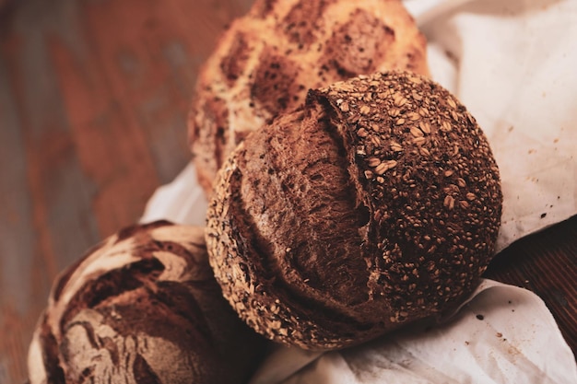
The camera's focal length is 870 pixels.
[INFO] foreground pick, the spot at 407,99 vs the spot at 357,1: spot at 407,99
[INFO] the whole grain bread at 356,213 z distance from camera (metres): 0.535
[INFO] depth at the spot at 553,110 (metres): 0.612
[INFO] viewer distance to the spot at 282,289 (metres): 0.557
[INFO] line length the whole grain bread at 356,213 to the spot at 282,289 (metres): 0.071
